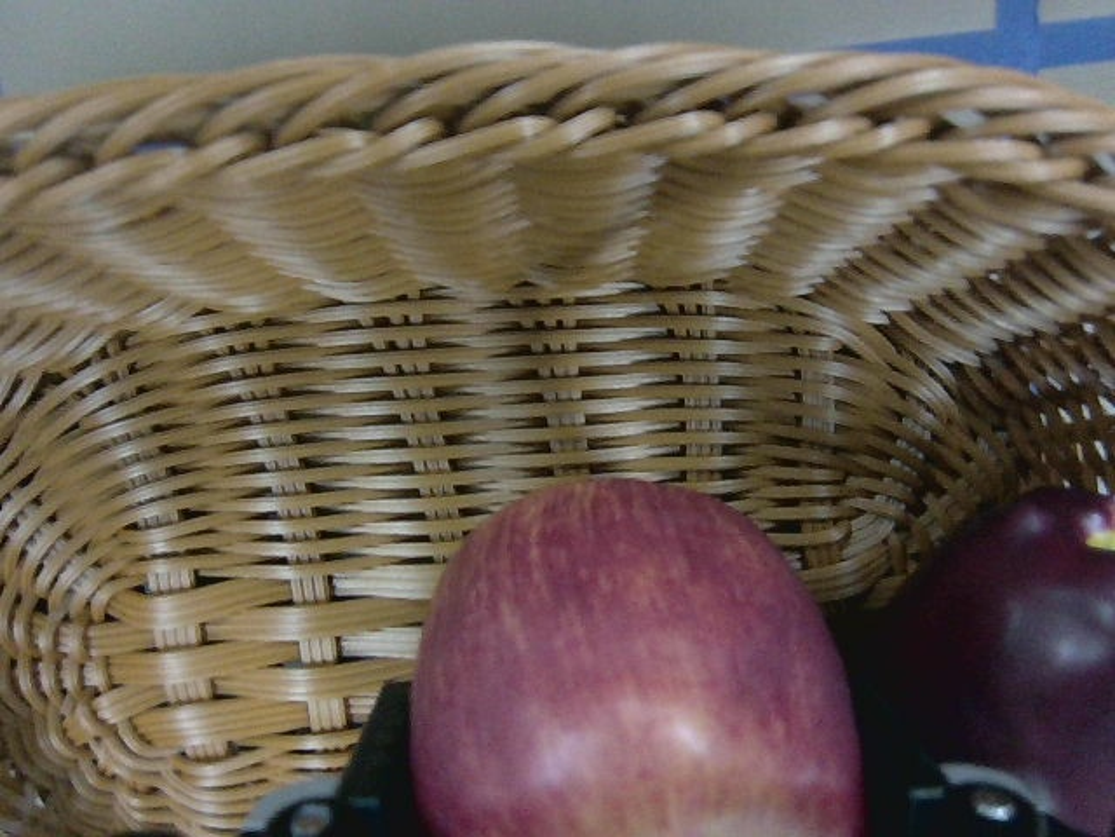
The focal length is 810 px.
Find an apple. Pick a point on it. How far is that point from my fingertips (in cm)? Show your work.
Where the fingertips would meet: pixel (620, 710), depth: about 16.0 cm
Apple: pixel (629, 672), depth: about 12.0 cm
Ahead = object depth - fingertip depth = 12.0 - 16.0 = -4.0 cm
Right of the fingertips: about -0.2 cm
Down from the fingertips: about -2.0 cm
Straight-line distance = sqrt(ahead^2 + right^2 + down^2) = sqrt((-4.0)^2 + (-0.2)^2 + (-2.0)^2) = 4.5 cm
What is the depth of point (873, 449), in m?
0.191
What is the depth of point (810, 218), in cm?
14.7
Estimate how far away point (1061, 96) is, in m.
0.119
